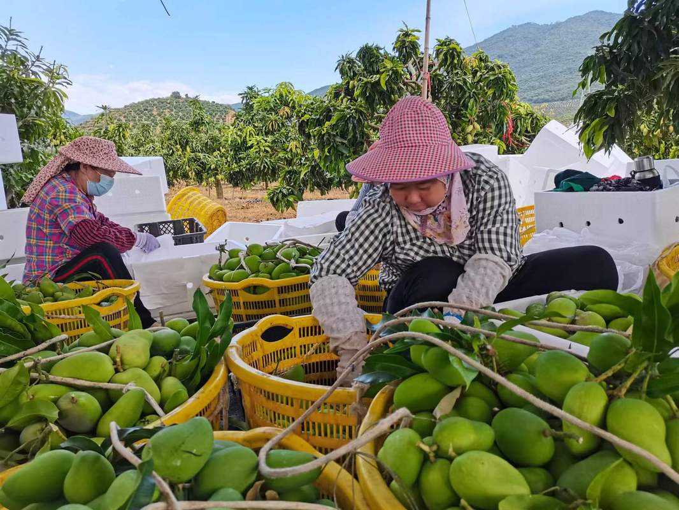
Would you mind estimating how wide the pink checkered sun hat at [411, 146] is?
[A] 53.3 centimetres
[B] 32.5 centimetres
B

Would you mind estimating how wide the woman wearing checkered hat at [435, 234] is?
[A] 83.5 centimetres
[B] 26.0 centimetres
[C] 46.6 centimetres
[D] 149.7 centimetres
A

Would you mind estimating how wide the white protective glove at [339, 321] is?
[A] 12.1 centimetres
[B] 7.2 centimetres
A

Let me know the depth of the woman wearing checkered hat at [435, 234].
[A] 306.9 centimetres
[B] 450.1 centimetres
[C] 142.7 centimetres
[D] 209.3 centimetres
D

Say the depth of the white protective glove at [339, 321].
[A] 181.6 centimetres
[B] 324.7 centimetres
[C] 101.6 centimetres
A

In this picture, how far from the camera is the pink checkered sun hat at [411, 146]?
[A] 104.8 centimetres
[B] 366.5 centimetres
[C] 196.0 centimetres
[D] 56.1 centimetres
C

